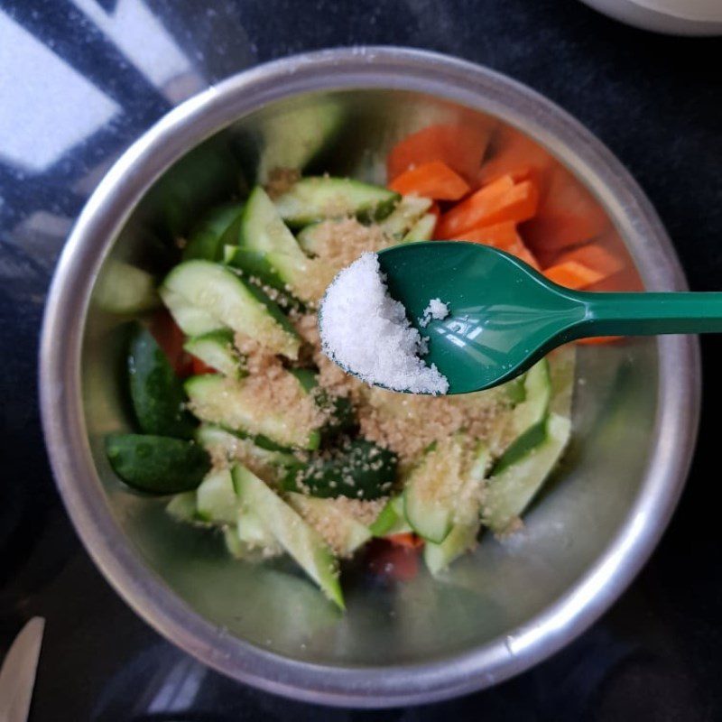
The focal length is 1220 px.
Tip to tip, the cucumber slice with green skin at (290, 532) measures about five centimetres.
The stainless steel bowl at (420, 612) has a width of eighteen centimetres.
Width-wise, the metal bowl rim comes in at eighteen centimetres.
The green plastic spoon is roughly three centimetres across.
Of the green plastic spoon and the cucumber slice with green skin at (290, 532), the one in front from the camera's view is the green plastic spoon.
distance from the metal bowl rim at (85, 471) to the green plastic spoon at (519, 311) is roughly twelve centimetres
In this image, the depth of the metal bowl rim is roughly thirty-three centimetres.
